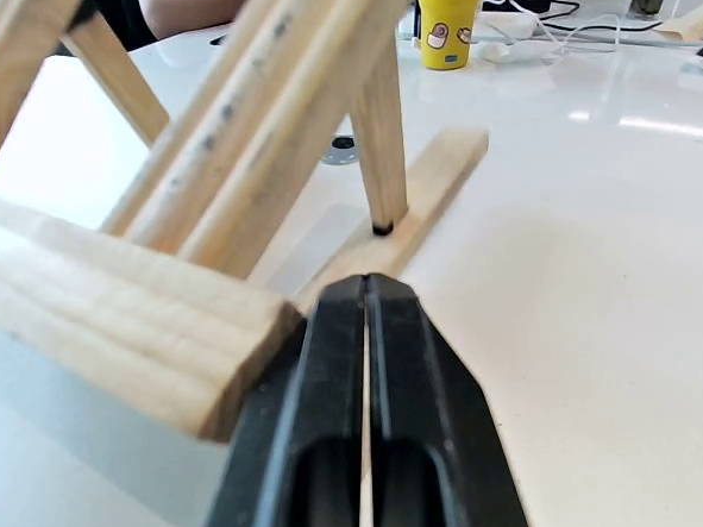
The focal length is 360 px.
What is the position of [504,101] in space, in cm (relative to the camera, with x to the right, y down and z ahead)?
(18.0, -19.0, 43.0)

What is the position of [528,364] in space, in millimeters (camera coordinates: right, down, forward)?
(93, 53, 187)

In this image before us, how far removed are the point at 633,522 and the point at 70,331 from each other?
0.201m

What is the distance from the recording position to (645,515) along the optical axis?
0.453ft

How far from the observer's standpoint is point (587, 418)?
16.7cm

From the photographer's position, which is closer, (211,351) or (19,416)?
(211,351)

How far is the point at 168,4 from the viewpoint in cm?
81.3

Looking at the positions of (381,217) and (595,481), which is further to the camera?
(381,217)

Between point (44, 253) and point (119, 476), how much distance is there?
0.440 ft

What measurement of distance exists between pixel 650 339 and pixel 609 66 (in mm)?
462

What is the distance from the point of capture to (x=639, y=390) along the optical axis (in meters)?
0.174

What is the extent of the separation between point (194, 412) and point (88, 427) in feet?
0.585

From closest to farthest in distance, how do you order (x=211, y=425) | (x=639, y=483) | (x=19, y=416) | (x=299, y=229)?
(x=211, y=425) → (x=639, y=483) → (x=19, y=416) → (x=299, y=229)

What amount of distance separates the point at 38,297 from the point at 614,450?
21.6 centimetres

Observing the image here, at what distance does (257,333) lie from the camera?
0.067 m

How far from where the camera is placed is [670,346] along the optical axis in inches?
7.43

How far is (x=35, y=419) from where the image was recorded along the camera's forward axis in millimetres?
192

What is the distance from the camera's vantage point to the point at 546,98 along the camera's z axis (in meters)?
0.429

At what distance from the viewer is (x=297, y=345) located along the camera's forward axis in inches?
2.67

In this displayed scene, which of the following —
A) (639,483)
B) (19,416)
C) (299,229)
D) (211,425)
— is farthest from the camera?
(299,229)

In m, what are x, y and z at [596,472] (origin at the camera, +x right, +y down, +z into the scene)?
(0.105, 0.090, 0.151)

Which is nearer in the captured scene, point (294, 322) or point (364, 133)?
point (294, 322)

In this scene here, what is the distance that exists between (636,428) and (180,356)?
197mm
